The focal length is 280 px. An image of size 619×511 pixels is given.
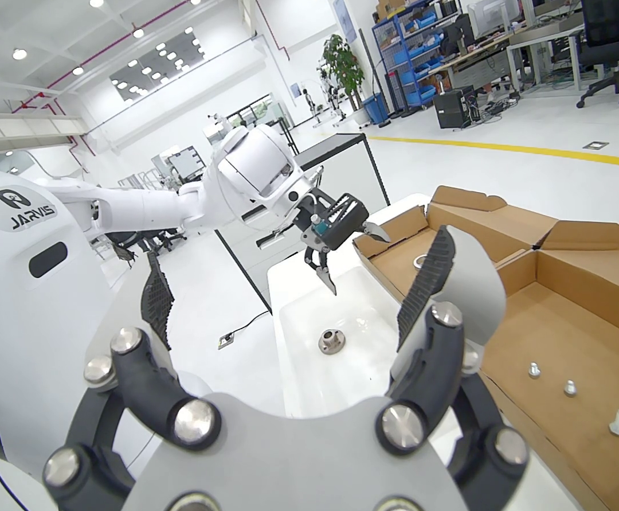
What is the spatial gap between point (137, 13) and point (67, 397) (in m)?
7.502

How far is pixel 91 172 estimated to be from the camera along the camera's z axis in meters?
6.058

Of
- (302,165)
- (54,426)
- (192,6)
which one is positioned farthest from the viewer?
(192,6)

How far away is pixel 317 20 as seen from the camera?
18.525ft

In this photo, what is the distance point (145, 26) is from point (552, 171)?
7500 millimetres

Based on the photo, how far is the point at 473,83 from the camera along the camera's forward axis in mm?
3481

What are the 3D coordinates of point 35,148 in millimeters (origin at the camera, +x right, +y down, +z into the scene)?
(-5502, -2111, 5019)

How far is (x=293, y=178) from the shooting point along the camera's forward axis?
15.94 inches

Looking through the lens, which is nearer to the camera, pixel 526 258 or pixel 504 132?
pixel 526 258

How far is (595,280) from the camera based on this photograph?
1.203 ft

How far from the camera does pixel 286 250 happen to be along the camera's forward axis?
4.253ft

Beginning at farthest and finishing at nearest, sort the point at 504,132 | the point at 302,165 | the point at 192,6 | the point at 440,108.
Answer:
the point at 192,6, the point at 440,108, the point at 504,132, the point at 302,165

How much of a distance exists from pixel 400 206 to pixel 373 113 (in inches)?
190.58

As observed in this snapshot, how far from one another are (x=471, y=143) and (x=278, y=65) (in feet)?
16.380

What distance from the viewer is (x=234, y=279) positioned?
113.21 inches

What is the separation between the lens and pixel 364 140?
3.623ft

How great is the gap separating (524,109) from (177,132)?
6417 millimetres

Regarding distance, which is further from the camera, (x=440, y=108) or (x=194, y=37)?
(x=194, y=37)

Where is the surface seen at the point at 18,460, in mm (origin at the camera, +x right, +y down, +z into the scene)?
(-340, 242, 297)

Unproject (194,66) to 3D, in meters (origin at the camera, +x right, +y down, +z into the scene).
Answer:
(-2.562, -4.144, 5.646)

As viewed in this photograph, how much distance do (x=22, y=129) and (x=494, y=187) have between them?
7.506m

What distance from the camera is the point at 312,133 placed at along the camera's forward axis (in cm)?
568.5

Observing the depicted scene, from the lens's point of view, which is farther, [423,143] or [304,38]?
[304,38]
